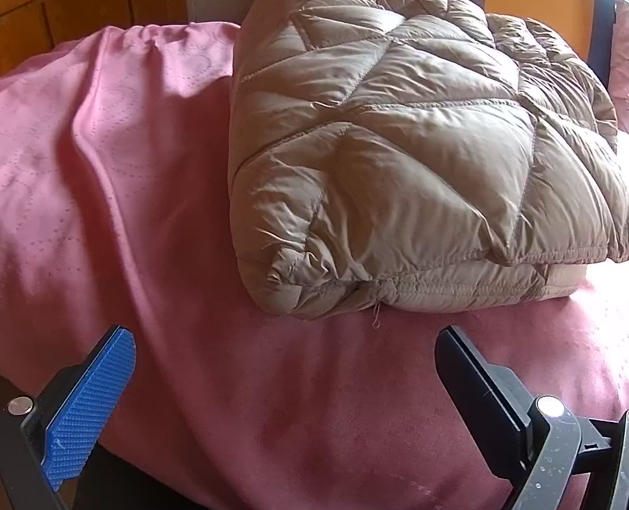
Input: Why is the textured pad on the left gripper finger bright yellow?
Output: The textured pad on the left gripper finger is blue, not yellow.
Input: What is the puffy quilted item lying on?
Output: Pink fabric
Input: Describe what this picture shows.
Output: A folded, shiny beige quilted item rests on pink fabric, with two gripper fingers reaching in from the lower corners.
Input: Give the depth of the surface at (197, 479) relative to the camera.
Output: 188 mm
